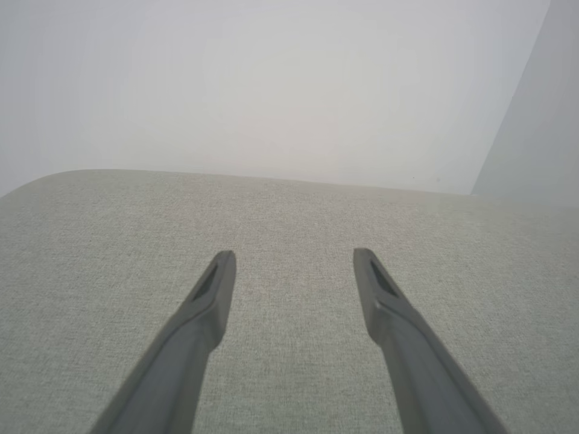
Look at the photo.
(1) How far does pixel (x=255, y=389) lie from the point of view of this shot?
Solution: Depth: 20 cm.
(2) How far does pixel (x=565, y=416) lie from the point of view of this shot?
Solution: Depth: 20 cm.
(3) How far does pixel (x=180, y=186) lie from the point of view of this shot?
Solution: Depth: 45 cm.
(4) How far does pixel (x=409, y=210) lie from the point of view of this shot?
Solution: Depth: 42 cm.
(5) How far does pixel (x=453, y=56) lie from the point of view of this shot?
Solution: Depth: 57 cm.
